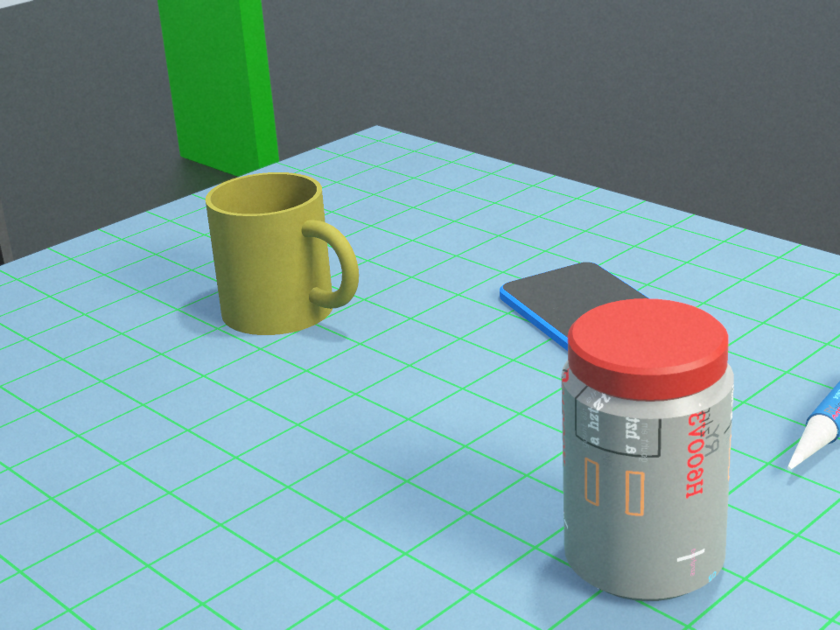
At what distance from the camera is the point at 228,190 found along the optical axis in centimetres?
84.2

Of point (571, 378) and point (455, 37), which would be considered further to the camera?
point (455, 37)

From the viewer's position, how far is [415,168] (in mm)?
1061

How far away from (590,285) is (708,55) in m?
3.715

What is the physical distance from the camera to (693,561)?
1.873ft

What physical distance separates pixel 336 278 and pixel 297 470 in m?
0.224

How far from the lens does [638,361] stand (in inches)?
21.11

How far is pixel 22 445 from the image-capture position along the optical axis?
0.728 m

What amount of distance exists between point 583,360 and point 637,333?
0.028 metres

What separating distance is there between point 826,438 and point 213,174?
3.136 m

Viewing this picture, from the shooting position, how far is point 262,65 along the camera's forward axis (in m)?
3.474

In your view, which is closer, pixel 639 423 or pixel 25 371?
pixel 639 423

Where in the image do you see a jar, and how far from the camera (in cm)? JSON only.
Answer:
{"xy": [647, 448], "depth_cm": 54.2}

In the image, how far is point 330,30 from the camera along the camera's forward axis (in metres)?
4.928

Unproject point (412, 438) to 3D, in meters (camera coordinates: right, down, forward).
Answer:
(-0.004, 0.064, 0.711)

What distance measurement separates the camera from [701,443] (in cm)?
54.6

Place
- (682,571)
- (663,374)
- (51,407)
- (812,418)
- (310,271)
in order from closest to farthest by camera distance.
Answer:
1. (663,374)
2. (682,571)
3. (812,418)
4. (51,407)
5. (310,271)

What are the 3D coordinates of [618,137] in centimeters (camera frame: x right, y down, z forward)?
(53.9, -48.2, 374.8)
